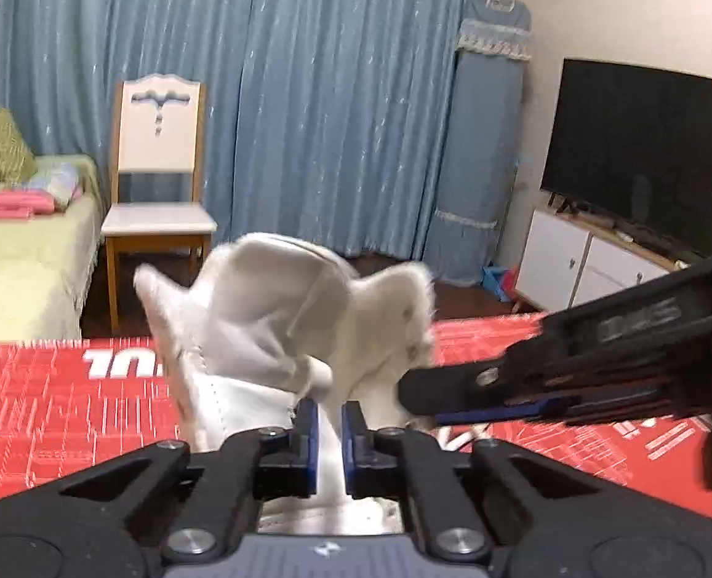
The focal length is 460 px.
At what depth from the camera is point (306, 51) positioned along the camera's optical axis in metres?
2.167

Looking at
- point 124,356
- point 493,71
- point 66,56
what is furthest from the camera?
point 493,71

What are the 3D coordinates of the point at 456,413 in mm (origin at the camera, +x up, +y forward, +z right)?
(-50, 177, 41)

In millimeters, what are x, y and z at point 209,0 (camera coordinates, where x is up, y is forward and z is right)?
(1429, 1852, -695)

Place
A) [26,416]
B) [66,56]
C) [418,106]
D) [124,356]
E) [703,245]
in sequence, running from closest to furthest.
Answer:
[26,416], [124,356], [703,245], [66,56], [418,106]

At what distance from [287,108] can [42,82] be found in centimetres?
128.3

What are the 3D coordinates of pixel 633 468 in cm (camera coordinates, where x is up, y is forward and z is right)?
(-15.2, 32.0, 24.2)

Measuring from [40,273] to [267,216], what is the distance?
1.531 metres

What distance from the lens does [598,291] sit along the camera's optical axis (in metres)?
1.818

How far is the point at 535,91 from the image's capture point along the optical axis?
2286 millimetres

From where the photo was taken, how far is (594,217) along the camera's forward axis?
80.55 inches

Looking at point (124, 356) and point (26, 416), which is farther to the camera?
point (124, 356)

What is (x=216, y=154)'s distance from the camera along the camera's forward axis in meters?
2.198

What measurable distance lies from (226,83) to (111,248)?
113.7cm

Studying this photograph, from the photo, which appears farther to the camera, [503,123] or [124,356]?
[503,123]

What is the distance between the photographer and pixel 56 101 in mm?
1720

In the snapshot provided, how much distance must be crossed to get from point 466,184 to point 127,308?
6.076 feet

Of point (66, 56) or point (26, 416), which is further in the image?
point (66, 56)

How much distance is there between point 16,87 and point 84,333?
1338mm

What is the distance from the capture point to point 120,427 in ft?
0.909

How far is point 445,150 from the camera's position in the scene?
259.3cm

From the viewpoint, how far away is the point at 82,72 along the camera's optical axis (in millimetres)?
1700

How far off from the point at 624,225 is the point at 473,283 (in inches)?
40.48
